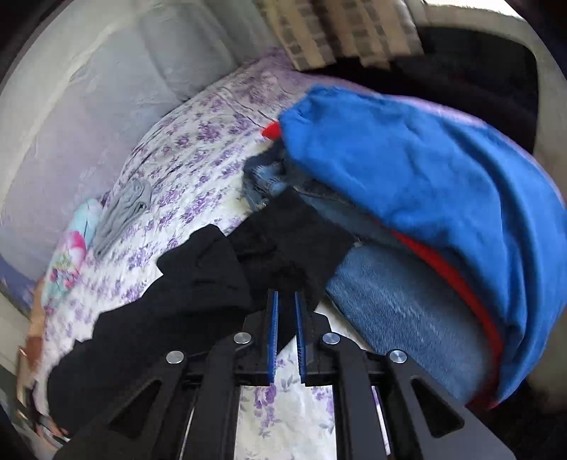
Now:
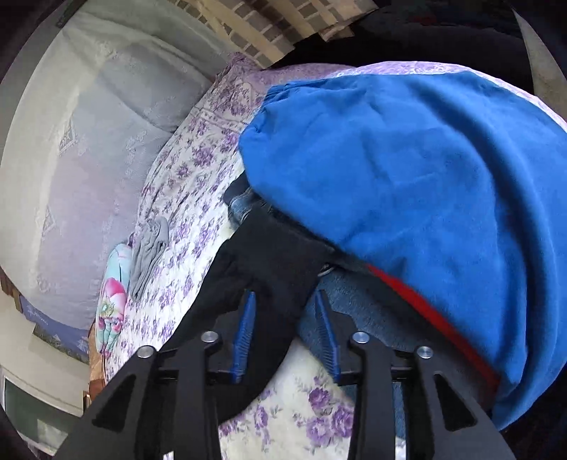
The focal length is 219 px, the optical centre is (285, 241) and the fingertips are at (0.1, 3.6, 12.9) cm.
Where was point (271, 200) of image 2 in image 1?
[315, 172]
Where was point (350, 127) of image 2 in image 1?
[391, 136]
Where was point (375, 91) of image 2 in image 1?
[413, 117]
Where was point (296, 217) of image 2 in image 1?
[342, 188]
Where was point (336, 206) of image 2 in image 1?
[381, 188]
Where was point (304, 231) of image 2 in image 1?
[346, 203]
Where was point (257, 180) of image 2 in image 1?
[302, 153]
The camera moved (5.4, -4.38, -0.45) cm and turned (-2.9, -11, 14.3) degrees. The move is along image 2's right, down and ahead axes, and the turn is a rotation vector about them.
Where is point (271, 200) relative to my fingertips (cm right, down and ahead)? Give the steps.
Match in image 1: (315, 172)
Lens distortion: small
With the camera's turn undone = (315, 172) rotated by (2.9, 11, -14.3) degrees = (339, 146)
Shift in x = 339 − 271 = 68 px
Pixels from centre = 339 − 285 = 54 px
Depth = (focal length × move right − pixels from centre × move ahead) ÷ shift = (219 × 5.4 − 54 × (-0.45)) ÷ 68 = (1182.6 − (-24.3)) ÷ 68 = 1206.9 ÷ 68 = 17.7 cm
Right of the camera = (x − centre x) × depth ÷ focal length = (271 − 285) × 17.7 ÷ 219 = -1.1 cm
Down from the camera = (y − centre y) × depth ÷ focal length = (200 − 241) × 17.7 ÷ 219 = -3.3 cm
From the fingertips = (right, down, depth) − fingertips = (-1.1, -3.3, 17.7) − (0.1, 3.6, 12.9) = (-1.2, -6.9, 4.8) cm
Between the fingers? no
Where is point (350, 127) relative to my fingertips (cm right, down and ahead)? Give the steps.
Match in image 1: (391, 136)
Lens distortion: too large to triangulate
Depth by eye ≈ 14.5 cm
Right of the camera ≈ 5.0 cm
Down from the camera ≈ -8.7 cm
From the fingertips = (right, down, depth) − fingertips = (5.0, -8.7, 14.5) − (0.1, 3.6, 12.9) = (4.9, -12.3, 1.6) cm
Between the fingers? no
